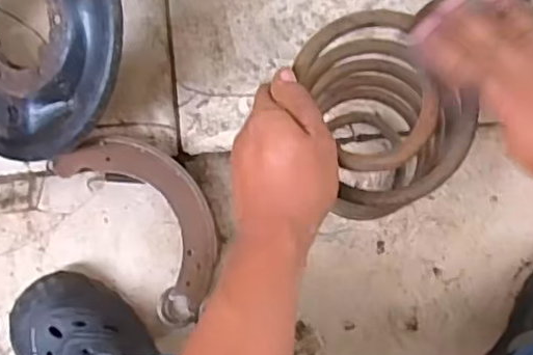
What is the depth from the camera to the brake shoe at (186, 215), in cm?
70.8
